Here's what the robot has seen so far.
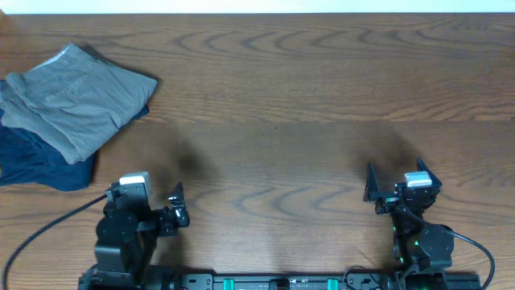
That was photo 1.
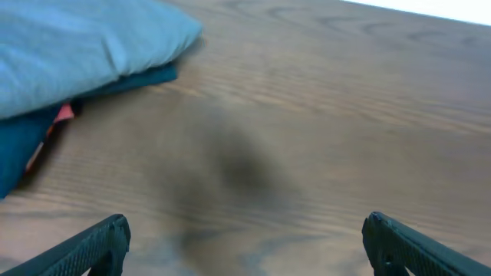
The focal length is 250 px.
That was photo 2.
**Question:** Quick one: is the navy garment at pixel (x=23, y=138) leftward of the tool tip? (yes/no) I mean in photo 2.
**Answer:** Yes.

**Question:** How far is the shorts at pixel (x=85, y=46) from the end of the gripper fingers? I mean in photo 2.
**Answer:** 10.3 inches.

